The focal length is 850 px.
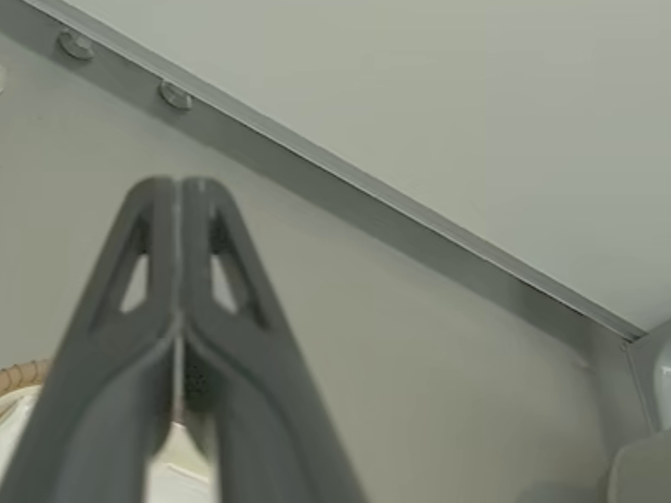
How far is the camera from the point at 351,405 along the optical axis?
2.450 feet

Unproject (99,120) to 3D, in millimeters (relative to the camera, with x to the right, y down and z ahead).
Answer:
(-210, -118, 737)

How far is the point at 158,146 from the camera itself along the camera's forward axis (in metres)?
0.768

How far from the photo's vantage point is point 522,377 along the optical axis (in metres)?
0.925

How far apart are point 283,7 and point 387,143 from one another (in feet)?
0.554

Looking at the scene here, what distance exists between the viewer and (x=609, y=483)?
0.723 metres

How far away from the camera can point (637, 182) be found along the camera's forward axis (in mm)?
818

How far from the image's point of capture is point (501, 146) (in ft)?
2.583

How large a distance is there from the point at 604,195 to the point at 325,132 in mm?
260

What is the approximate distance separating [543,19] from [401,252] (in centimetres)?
30.1

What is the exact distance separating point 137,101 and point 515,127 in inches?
13.37

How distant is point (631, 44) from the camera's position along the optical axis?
710mm

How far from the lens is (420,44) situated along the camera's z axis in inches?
27.82

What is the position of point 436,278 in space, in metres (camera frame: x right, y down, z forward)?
(0.100, 0.025, 0.924)

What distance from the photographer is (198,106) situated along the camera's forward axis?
2.737ft

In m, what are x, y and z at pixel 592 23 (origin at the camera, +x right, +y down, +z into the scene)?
(0.197, -0.180, 0.695)
